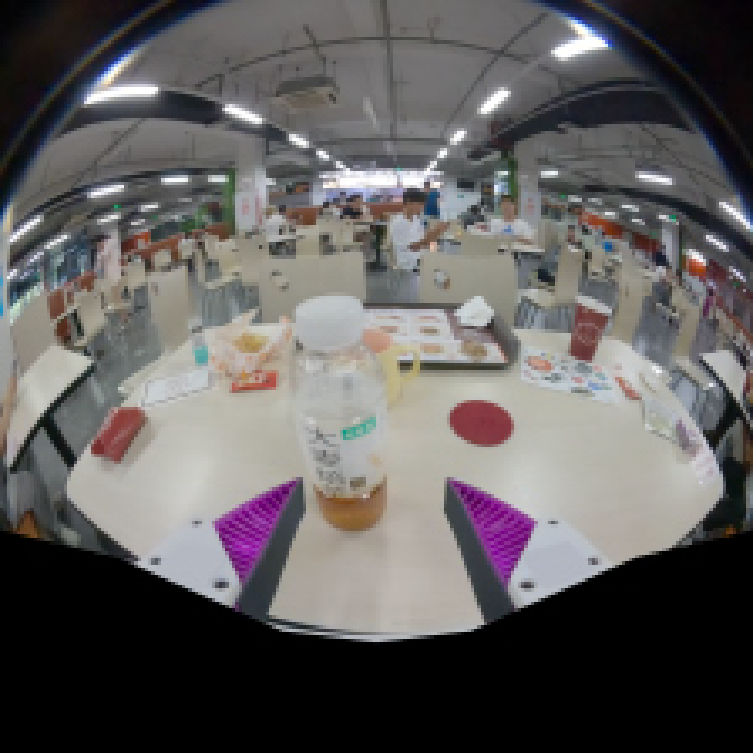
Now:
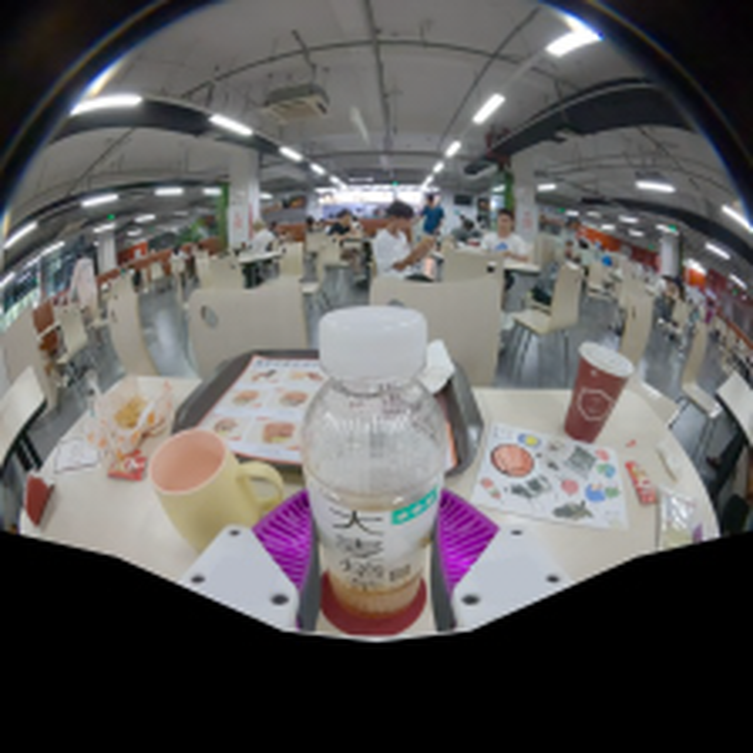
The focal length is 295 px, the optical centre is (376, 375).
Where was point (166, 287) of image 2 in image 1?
hidden
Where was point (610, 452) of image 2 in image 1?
[602, 367]
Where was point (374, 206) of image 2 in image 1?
[377, 190]
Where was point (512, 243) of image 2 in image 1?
[518, 227]
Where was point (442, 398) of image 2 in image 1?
[488, 330]
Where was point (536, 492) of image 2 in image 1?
[557, 379]
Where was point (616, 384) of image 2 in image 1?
[602, 320]
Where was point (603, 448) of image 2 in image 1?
[597, 365]
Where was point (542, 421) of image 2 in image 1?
[555, 347]
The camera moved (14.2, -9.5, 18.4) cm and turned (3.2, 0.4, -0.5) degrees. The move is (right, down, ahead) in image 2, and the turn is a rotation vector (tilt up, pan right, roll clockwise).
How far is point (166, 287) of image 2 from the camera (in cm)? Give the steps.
Same point in image 1: hidden, so can't triangulate
Estimated depth ≈ 537.0 cm
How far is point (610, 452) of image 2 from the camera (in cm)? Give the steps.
Same point in image 1: (602, 367)
Lens distortion: too large to triangulate
Estimated depth ≈ 31.4 cm
